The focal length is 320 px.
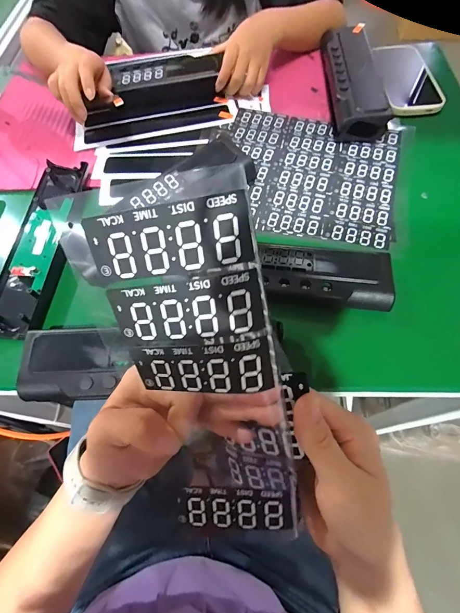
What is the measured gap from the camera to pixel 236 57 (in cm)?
45.7

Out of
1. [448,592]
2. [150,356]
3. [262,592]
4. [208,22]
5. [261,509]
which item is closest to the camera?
[150,356]

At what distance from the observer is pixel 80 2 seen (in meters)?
0.578

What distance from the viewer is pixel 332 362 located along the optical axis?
1.050ft

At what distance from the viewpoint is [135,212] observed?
0.138 meters

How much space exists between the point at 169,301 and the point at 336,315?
0.738 ft

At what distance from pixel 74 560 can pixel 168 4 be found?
0.822 metres

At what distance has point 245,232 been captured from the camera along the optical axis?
141 millimetres

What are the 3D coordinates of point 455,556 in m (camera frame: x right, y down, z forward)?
(0.722, 0.801, 1.019)

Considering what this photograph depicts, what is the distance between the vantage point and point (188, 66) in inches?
19.32

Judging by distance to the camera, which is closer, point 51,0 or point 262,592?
point 262,592

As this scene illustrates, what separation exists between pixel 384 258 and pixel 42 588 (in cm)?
42.2

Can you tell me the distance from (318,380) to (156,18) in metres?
0.712

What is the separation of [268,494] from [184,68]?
1.862 feet

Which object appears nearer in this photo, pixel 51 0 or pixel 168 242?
pixel 168 242

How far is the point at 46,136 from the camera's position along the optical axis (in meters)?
0.492

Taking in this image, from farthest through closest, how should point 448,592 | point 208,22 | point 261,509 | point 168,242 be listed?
point 448,592 > point 208,22 > point 261,509 > point 168,242

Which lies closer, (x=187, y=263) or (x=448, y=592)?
(x=187, y=263)

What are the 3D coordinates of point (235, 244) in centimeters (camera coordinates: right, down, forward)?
(0.3, -2.7, 14.1)

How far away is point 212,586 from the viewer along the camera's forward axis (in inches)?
13.75

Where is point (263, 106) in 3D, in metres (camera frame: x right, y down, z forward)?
(0.052, -0.307, 0.489)

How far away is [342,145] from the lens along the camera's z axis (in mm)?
440

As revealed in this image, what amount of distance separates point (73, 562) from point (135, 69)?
24.23 inches
